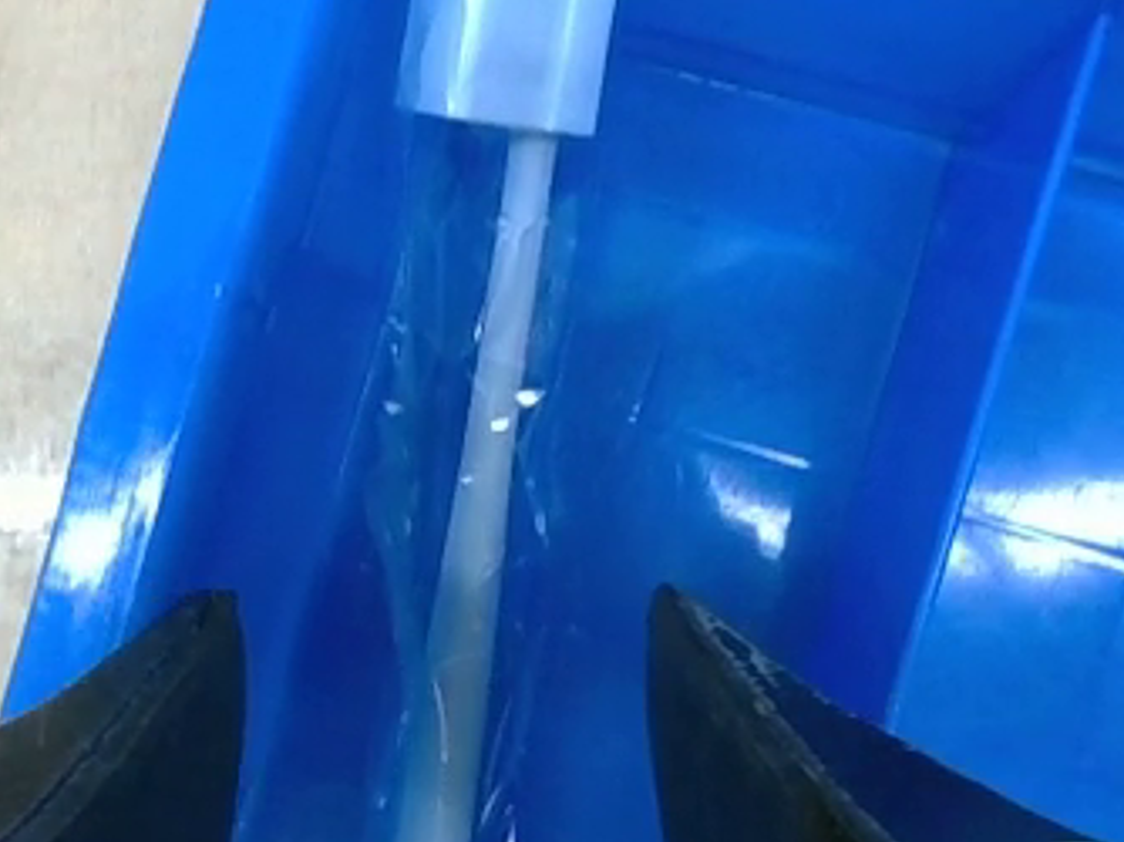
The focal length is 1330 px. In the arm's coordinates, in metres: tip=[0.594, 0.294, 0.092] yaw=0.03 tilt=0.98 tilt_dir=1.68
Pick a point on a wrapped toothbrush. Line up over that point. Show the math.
Wrapped toothbrush: at (476, 493)
Spot straight below the gripper: (458, 618)
Error right in the image ≈ 0.003 m
Error up in the image ≈ 0.015 m
Image right, in the arm's axes = (cos(yaw), sin(yaw)) = (cos(0.03), sin(0.03)) = (1.000, 0.030)
Image up, in the arm's axes = (-sin(yaw), cos(yaw)) = (-0.030, 1.000)
Move = error right × image right + error up × image up = 0.003 × (1.000, 0.030) + 0.015 × (-0.030, 1.000) = (0.003, 0.015) m
New position = tip + move = (0.594, 0.294) + (0.003, 0.015) = (0.597, 0.309) m
Distance to move = √(0.003² + 0.015²) = 0.015 m
Lined up before moving (within 0.02 m)? 0.015 < 0.02, so yes
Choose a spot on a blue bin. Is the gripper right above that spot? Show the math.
Blue bin: at (233, 139)
Spot straight below the gripper: (458, 618)
Error right in the image ≈ -0.019 m
Error up in the image ≈ 0.050 m
Image right, in the arm's axes = (cos(yaw), sin(yaw)) = (cos(0.03), sin(0.03)) = (1.000, 0.030)
Image up, in the arm's axes = (-sin(yaw), cos(yaw)) = (-0.030, 1.000)
Move = error right × image right + error up × image up = -0.019 × (1.000, 0.030) + 0.050 × (-0.030, 1.000) = (-0.021, 0.049) m
New position = tip + move = (0.594, 0.294) + (-0.021, 0.049) = (0.573, 0.343) m
Distance to move = √((-0.021)² + 0.049²) = 0.053 m
Lined up (within 0.02 m)? 0.053 ≥ 0.02, so no
